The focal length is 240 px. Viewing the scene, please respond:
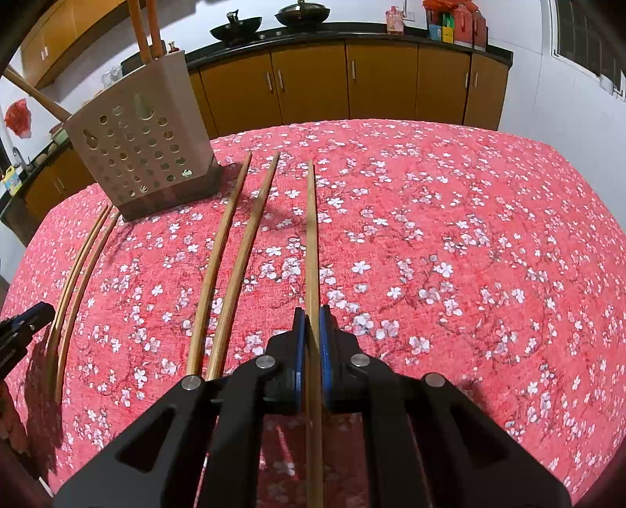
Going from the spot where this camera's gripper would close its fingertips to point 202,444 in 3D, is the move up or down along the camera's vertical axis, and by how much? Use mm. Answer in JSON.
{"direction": "down", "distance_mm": 21}

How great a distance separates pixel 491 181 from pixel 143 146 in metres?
0.341

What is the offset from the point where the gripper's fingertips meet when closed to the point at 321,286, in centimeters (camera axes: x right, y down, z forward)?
(0.4, -1.7, 1.3)

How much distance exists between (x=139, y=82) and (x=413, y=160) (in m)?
0.263

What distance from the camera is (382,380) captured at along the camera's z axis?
68mm

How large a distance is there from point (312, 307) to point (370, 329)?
0.111 ft

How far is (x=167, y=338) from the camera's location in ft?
0.416

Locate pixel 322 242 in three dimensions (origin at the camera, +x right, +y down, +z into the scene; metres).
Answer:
(0.007, -0.007, 0.163)

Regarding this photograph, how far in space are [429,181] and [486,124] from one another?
171.6cm

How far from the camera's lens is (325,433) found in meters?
0.090

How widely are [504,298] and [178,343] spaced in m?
0.208

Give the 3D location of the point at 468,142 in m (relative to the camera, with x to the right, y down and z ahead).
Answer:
(0.214, -0.153, 0.254)

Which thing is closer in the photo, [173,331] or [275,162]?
[173,331]

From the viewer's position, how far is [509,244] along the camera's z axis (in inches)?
5.66

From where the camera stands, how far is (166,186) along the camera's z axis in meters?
0.197

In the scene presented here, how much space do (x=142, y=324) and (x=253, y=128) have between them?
4.323 ft

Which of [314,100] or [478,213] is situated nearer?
[478,213]

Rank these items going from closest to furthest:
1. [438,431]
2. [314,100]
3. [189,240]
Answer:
[438,431], [189,240], [314,100]

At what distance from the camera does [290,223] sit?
0.586 feet

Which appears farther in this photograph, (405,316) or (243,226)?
(243,226)

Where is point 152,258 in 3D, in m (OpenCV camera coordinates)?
(-0.135, 0.004, 0.172)

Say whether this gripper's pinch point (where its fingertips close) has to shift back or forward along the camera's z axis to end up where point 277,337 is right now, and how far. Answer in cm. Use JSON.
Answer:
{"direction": "back", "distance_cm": 3.5}

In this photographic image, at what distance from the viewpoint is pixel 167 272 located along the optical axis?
0.160 metres

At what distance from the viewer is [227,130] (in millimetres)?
1179

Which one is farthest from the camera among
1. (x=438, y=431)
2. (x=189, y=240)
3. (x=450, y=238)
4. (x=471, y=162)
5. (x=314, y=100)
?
(x=314, y=100)

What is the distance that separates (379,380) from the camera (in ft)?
0.224

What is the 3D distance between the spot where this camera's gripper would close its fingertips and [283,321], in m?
0.017
